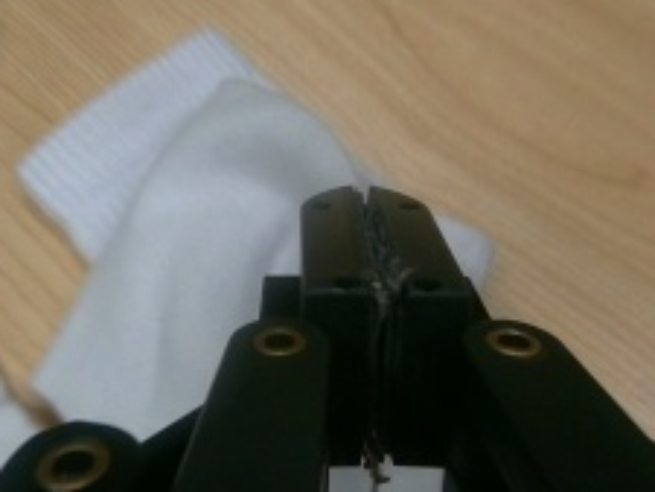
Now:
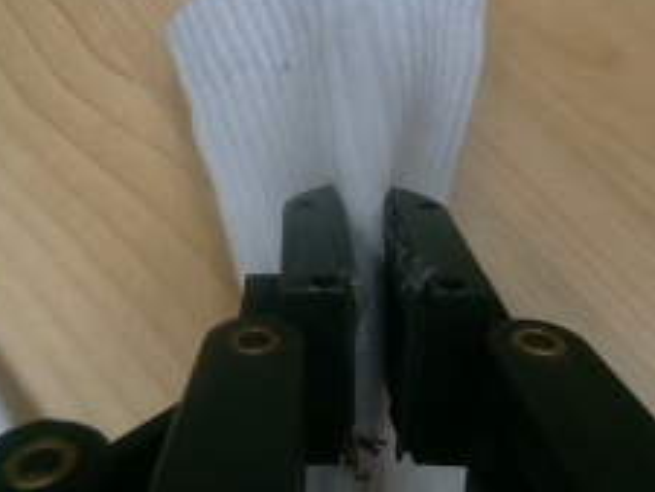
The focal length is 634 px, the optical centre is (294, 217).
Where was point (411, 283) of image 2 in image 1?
on the gripper
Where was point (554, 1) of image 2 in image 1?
[577, 134]
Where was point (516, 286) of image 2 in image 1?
hidden
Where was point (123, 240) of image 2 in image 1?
hidden
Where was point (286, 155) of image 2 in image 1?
hidden
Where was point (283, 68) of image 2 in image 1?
hidden
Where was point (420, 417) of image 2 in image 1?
on the gripper
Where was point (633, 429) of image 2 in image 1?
on the gripper
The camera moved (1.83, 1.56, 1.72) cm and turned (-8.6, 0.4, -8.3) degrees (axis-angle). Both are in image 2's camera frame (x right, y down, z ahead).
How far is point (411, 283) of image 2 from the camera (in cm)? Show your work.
Same point in image 1: it moves with the camera, so can't triangulate
Estimated depth: about 8.2 cm
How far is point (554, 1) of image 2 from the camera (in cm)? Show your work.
Same point in image 1: (577, 134)
Lens distortion: small
Without the rotation = (577, 134) rotated by (8.6, -0.4, 8.3) degrees = (595, 78)
Shift in y = 78 - 1 = 77 px
Pixels from centre = 78 - 217 = -139 px
Depth = (focal length * move down - pixels from centre * move ahead) / shift = (634 * 1.56 - (-139) * 1.72) / 77 = (989.04 - (-239.08)) / 77 = 1228.12 / 77 = 15.9 cm
